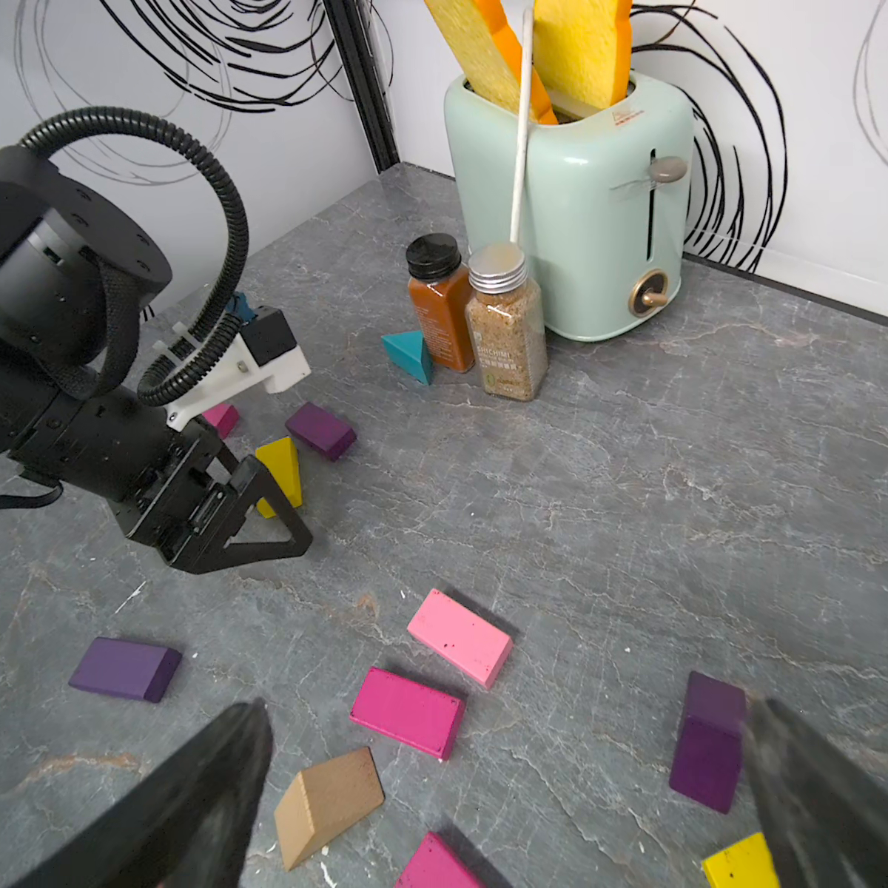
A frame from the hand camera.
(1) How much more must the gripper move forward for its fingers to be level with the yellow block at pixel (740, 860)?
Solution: about 6.1 centimeters
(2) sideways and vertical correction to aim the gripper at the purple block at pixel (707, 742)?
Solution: right by 9.8 centimeters and down by 14.6 centimeters
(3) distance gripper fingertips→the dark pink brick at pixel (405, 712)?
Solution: about 21.5 centimeters
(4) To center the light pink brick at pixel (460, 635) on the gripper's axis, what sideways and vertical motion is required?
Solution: left by 3.0 centimeters and down by 14.5 centimeters
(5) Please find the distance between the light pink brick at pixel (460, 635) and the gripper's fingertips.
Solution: about 21.7 centimeters
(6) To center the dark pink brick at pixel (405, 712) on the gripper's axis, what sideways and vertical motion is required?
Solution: left by 5.8 centimeters and down by 16.5 centimeters
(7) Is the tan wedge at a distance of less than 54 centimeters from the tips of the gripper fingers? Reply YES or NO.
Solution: YES
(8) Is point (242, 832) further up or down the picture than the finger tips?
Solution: down
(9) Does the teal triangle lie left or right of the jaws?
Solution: left
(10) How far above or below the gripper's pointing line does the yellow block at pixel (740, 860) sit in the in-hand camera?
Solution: down by 17.1 centimeters
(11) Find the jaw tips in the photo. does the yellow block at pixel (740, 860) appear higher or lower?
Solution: lower
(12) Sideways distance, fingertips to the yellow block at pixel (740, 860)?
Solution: right by 10.5 centimeters
